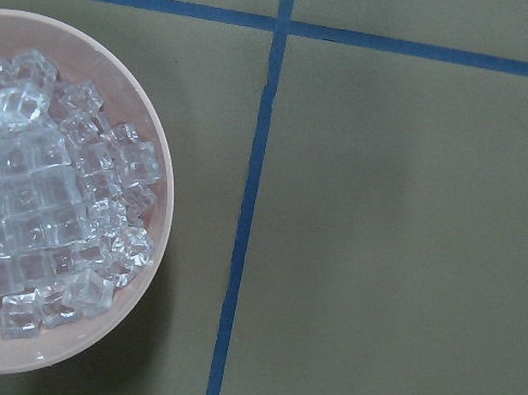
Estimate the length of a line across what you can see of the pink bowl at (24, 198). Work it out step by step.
Real span ≈ 19.7 cm
Edges: (24, 12), (24, 370)
Span in the image = 370 - 12 = 358 px
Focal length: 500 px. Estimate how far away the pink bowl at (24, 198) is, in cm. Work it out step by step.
Distance from the camera = focal length * real span / span in the image = 500 * 19.7 / 358 = 27.5 cm
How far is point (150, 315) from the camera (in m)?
0.37
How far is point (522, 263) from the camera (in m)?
0.37
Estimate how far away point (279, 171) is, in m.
0.37
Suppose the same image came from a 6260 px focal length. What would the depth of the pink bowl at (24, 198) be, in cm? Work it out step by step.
Distance from the camera = focal length * real span / span in the image = 6260 * 19.7 / 358 = 344.5 cm
